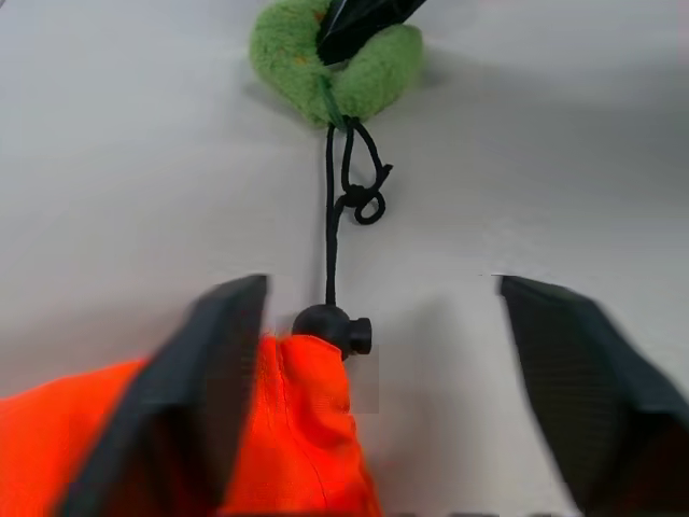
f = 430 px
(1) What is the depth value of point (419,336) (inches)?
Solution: 4.7
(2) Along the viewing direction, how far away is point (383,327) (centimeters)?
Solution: 12.0
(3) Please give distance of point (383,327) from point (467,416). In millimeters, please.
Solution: 31
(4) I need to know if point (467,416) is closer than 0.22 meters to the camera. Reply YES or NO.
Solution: YES
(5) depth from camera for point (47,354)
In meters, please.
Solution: 0.112
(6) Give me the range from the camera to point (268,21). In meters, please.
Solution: 0.156
